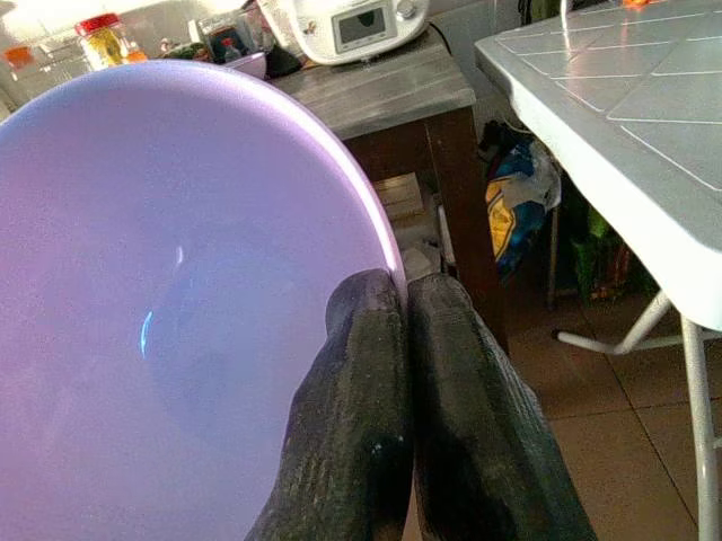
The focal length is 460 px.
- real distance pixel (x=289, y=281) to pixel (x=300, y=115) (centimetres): 5
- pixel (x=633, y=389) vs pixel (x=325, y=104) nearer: pixel (x=325, y=104)
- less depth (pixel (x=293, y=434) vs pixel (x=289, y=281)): pixel (x=293, y=434)
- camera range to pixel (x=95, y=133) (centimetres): 12
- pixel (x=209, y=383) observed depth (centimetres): 15
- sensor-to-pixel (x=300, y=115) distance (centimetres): 10
